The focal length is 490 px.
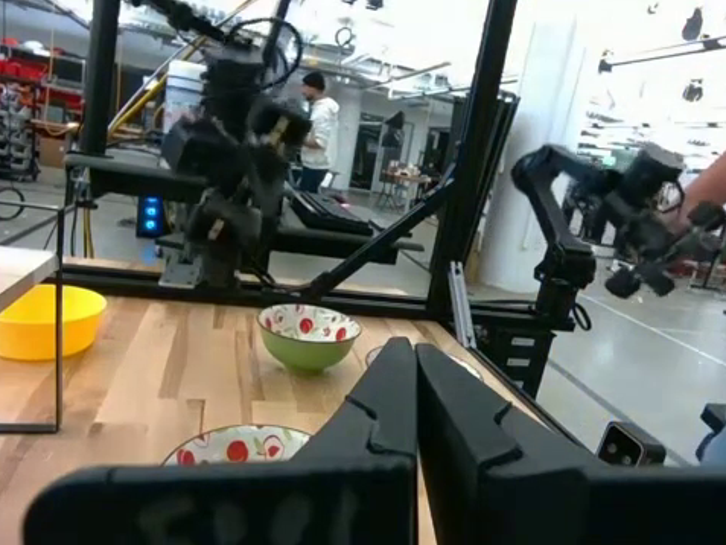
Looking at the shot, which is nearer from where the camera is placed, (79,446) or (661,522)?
(661,522)

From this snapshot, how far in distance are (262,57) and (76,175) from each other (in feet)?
2.212

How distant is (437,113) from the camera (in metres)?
4.223

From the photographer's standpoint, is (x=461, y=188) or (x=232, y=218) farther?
(x=461, y=188)

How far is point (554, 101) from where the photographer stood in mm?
3408

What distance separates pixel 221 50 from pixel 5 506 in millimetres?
468

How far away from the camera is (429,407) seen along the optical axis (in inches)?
3.26

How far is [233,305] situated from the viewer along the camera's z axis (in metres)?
0.767

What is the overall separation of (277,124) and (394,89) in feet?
13.091

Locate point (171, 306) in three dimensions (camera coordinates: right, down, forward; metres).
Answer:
(-0.274, 0.049, 0.710)

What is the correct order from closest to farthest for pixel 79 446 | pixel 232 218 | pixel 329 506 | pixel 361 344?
pixel 329 506 < pixel 79 446 < pixel 232 218 < pixel 361 344

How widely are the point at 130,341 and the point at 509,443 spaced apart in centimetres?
59.3

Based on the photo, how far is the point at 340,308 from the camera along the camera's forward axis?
2.721ft

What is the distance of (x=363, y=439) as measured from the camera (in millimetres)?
63

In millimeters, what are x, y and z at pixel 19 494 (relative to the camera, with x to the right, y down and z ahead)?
(-227, 146, 326)

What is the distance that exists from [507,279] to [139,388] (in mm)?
3340

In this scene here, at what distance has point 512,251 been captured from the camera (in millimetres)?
3537

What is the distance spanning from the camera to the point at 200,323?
0.669 m

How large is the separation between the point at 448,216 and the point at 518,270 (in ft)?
9.495

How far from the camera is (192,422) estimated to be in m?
0.439

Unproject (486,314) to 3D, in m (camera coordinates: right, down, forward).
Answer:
(0.215, 0.073, 0.853)

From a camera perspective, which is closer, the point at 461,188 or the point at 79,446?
the point at 79,446

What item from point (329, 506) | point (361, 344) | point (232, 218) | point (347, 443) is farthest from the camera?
point (361, 344)
